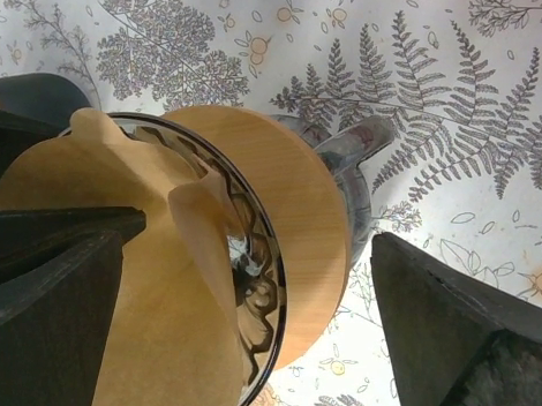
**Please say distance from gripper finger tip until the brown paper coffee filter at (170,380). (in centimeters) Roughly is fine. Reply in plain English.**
Distance from the fingertips to the brown paper coffee filter at (170,380): 5 cm.

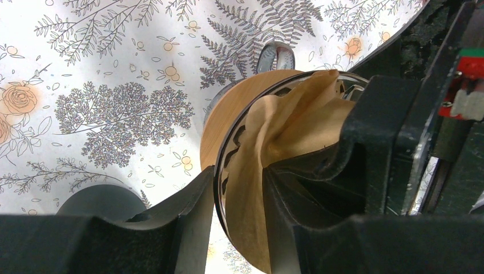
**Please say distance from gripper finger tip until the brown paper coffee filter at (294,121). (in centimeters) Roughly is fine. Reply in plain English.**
Distance from the fingertips to the brown paper coffee filter at (294,121): 4 cm.

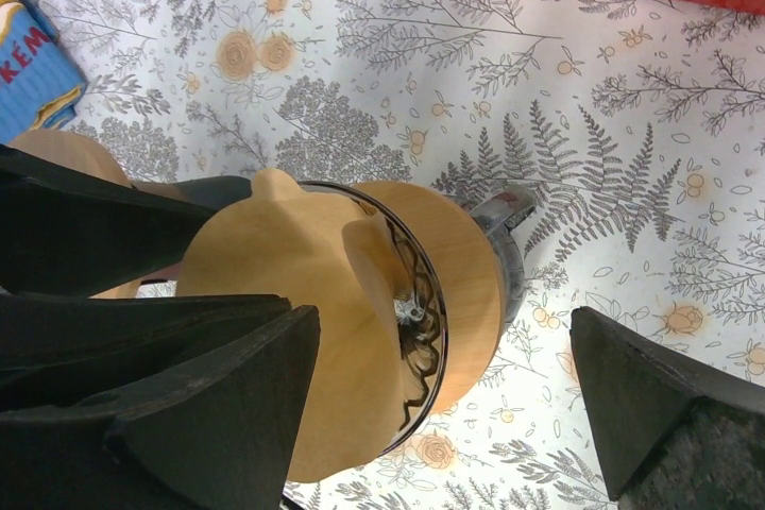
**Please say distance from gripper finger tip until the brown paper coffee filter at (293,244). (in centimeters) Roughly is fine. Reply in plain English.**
Distance from the fingertips to the brown paper coffee filter at (293,244): 6 cm.

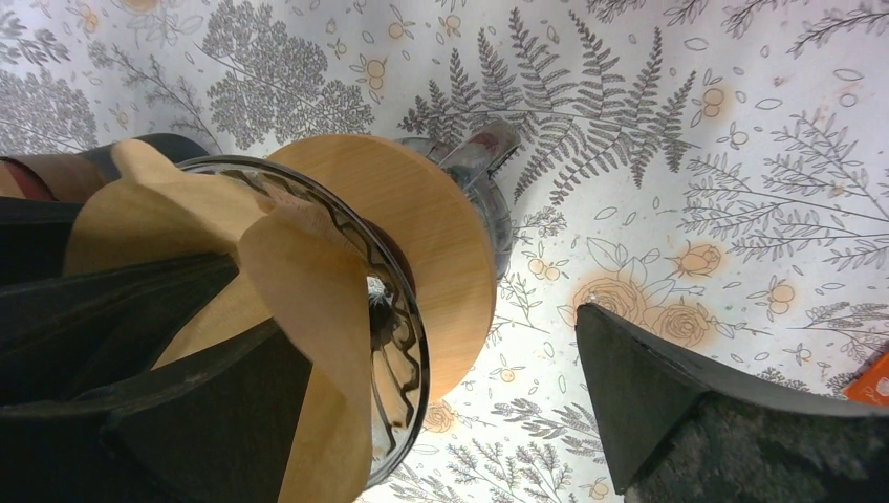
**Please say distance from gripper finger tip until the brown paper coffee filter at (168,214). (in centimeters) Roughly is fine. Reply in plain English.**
Distance from the fingertips to the brown paper coffee filter at (168,214): 9 cm.

